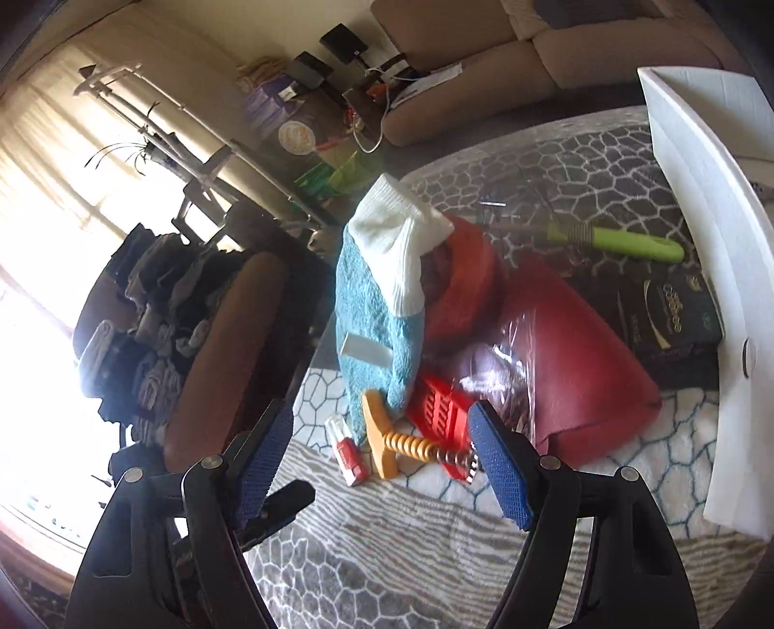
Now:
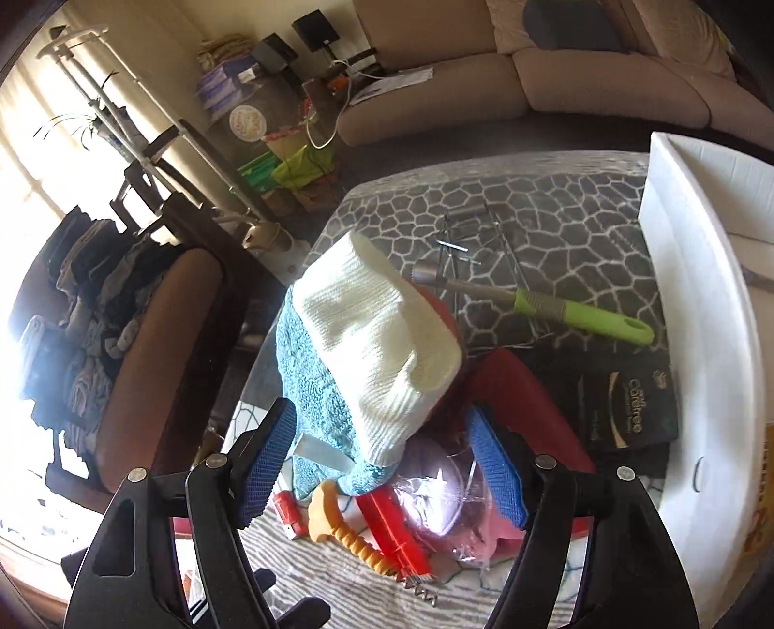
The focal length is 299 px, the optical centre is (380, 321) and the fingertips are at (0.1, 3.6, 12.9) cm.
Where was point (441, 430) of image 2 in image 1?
[487, 331]
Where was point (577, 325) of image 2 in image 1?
[608, 249]
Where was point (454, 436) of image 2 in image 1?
[500, 336]
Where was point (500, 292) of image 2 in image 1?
[534, 228]
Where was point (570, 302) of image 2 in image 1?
[598, 228]
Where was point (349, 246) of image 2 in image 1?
[385, 180]
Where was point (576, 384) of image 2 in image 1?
[615, 301]
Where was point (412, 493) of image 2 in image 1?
[464, 386]
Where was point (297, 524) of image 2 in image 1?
[358, 468]
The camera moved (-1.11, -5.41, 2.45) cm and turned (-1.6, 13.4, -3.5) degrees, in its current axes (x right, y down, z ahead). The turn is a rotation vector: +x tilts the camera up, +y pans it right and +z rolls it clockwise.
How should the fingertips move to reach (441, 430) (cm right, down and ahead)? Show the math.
In image 1: (487, 331)
Lens distortion: small
Corrected for the turn = (487, 331) rotated by (1.6, -13.4, 3.5) degrees = (412, 326)
Disparity in y = 326 − 430 = -104 px
Pixels from centre = 326 − 321 = 5 px
Depth = (focal length × move down − pixels from centre × move ahead) ÷ disparity = (299 × (-5.41) − 5 × 2.45) ÷ (-104) = (-1617.59 − 12.25) ÷ (-104) = -1629.84 ÷ (-104) = 15.7 cm
Right of the camera ≈ 3.5 cm
Down from the camera ≈ 6.1 cm
From the fingertips = (right, down, depth) − fingertips = (3.5, 6.1, 15.7) − (0.1, 3.6, 12.9) = (3.4, 2.5, 2.8) cm
If I closed now, would that point be between the fingertips? no
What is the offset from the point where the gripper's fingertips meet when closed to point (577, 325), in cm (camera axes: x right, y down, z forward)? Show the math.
In image 1: (608, 249)
Lens distortion: too large to triangulate
Depth ≈ 17.9 cm
Right of the camera ≈ 14.0 cm
Down from the camera ≈ 0.3 cm
From the fingertips = (right, down, depth) − fingertips = (14.0, 0.3, 17.9) − (0.1, 3.6, 12.9) = (13.9, -3.3, 5.0) cm
If I closed now, would that point be between the fingertips? no
